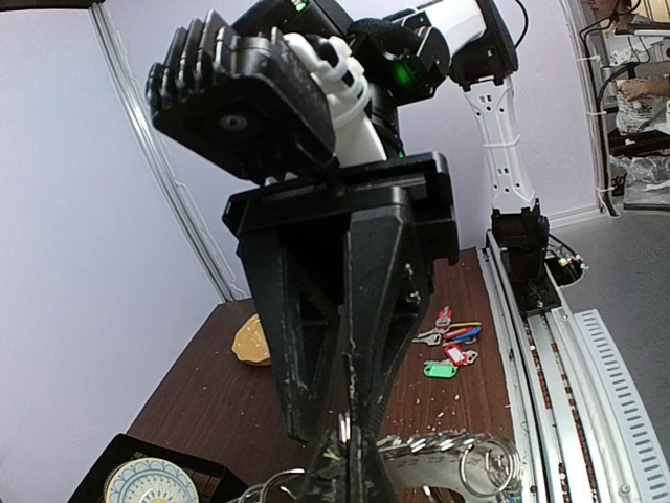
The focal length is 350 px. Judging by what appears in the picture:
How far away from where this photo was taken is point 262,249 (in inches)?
5.30

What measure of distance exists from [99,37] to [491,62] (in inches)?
37.41

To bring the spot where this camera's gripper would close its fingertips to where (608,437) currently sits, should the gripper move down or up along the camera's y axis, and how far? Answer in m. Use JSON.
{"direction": "down", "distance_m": 0.136}

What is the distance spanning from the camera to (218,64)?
6.6 centimetres

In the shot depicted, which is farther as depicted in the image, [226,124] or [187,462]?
[187,462]

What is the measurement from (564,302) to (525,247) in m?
0.109

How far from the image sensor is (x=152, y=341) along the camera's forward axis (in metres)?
0.717

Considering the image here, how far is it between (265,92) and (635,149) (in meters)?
1.280

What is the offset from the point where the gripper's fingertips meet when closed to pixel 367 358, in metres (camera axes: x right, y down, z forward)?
(0.006, -0.022, 0.015)

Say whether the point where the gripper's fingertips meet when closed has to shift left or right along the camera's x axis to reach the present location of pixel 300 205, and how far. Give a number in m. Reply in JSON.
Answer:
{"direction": "left", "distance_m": 0.018}

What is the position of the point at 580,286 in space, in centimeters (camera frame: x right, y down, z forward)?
(38.3, 4.0, 48.5)

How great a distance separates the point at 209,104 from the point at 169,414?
2.234ft

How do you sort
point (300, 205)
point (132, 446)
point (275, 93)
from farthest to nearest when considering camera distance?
point (132, 446) → point (300, 205) → point (275, 93)

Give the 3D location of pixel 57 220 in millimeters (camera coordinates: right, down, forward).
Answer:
(-578, -82, 540)

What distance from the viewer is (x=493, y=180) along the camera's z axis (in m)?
0.462

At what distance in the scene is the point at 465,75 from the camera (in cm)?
39.7

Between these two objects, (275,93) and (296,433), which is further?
(296,433)

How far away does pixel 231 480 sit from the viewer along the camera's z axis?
0.348 m

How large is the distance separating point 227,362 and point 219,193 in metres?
0.427

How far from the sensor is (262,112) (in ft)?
0.281

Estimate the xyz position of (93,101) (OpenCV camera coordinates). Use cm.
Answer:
(-61.6, -39.3, 65.0)

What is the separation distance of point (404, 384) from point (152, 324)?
593mm

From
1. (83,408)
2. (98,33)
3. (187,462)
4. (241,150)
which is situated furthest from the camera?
(98,33)

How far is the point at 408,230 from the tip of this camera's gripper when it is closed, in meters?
0.072

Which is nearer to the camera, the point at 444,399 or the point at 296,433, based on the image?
the point at 296,433

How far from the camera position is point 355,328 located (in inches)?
4.42

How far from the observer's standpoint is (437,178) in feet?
0.427
